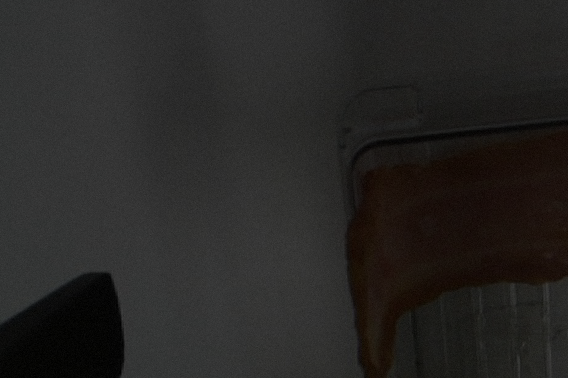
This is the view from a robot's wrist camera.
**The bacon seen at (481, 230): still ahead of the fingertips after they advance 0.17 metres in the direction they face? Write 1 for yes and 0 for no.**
0

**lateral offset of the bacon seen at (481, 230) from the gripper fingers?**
0.040 metres right

